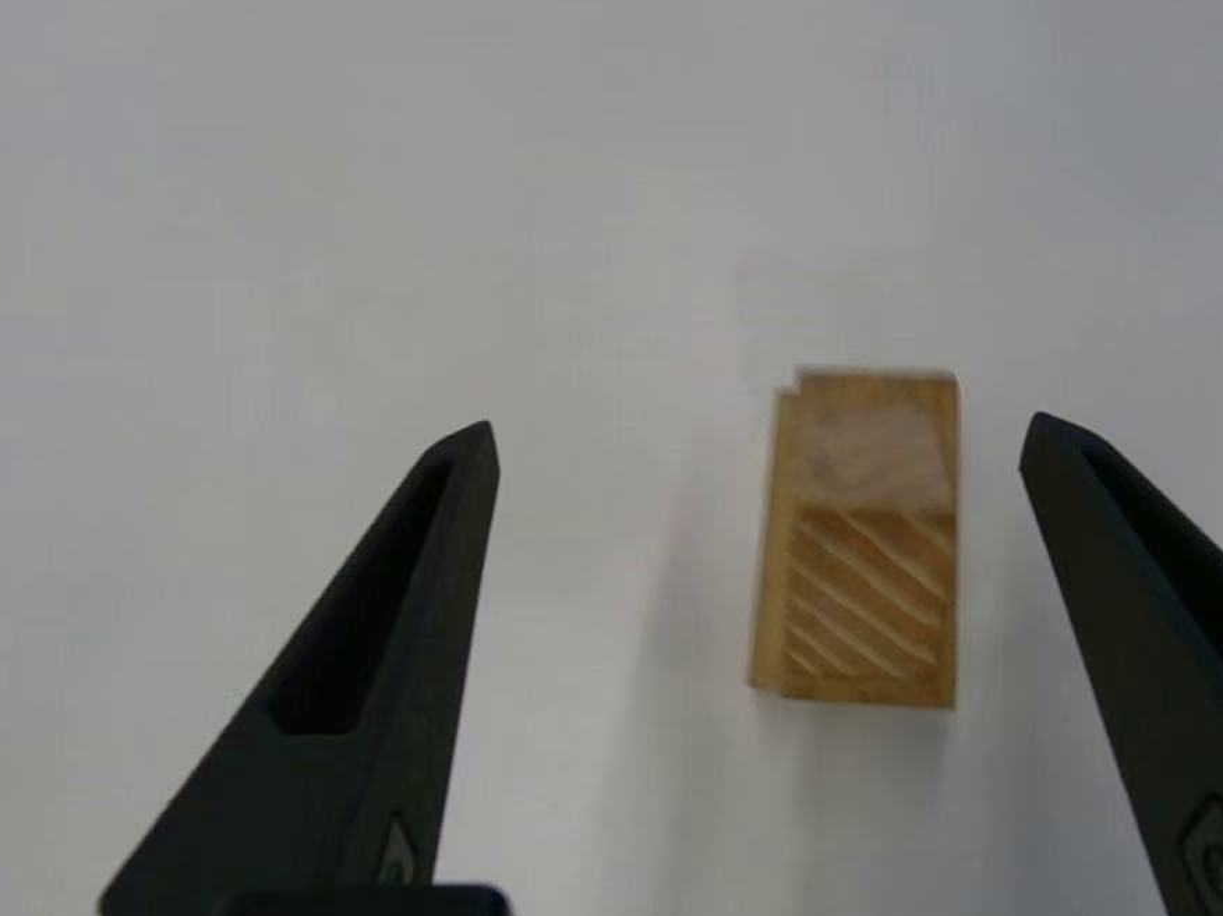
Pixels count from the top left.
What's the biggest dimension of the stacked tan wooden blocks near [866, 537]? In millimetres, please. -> 60 millimeters.
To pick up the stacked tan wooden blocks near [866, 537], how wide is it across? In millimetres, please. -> 35 millimeters.
